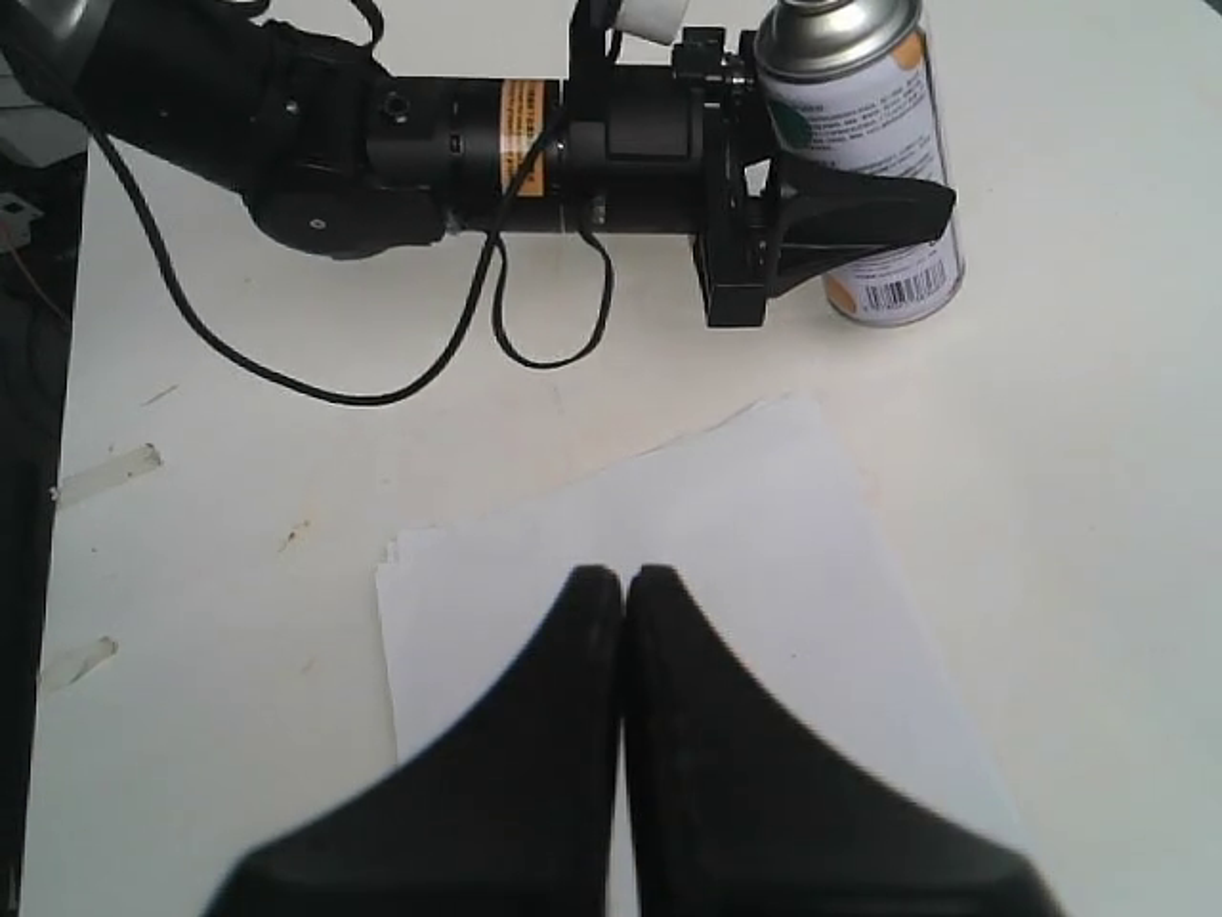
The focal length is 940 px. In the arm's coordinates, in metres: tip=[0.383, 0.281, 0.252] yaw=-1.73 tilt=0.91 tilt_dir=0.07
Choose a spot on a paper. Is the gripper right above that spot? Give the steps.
Paper: pixel (753, 507)
Spot straight below the gripper: (796, 870)
Offset right in the picture ≈ -0.006 m
Offset up in the picture ≈ 0.146 m
Picture right, in the arm's axes = (cos(yaw), sin(yaw)) = (cos(-1.73), sin(-1.73)) = (-0.159, -0.987)
Picture up, in the arm's axes = (-sin(yaw), cos(yaw)) = (0.987, -0.159)
Move = offset right × picture right + offset up × picture up = -0.006 × (-0.159, -0.987) + 0.146 × (0.987, -0.159) = (0.145, -0.017) m
Goal = tip + move = (0.383, 0.281) + (0.145, -0.017) = (0.528, 0.264) m
Length of the move = √(0.145² + (-0.017)²) = 0.146 m
Lined up (within 0.02 m)? 0.146 ≥ 0.02, so no
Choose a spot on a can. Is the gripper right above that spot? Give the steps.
Can: pixel (846, 67)
Spot straight below the gripper: (796, 870)
Offset right in the picture ≈ 0.049 m
Offset up in the picture ≈ 0.225 m
Picture right, in the arm's axes = (cos(yaw), sin(yaw)) = (cos(-1.73), sin(-1.73)) = (-0.159, -0.987)
Picture up, in the arm's axes = (-sin(yaw), cos(yaw)) = (0.987, -0.159)
Move = offset right × picture right + offset up × picture up = 0.049 × (-0.159, -0.987) + 0.225 × (0.987, -0.159) = (0.214, -0.084) m
Goal = tip + move = (0.383, 0.281) + (0.214, -0.084) = (0.597, 0.197) m
Length of the move = √(0.214² + (-0.084)²) = 0.230 m
Lined up (within 0.02 m)? 0.230 ≥ 0.02, so no
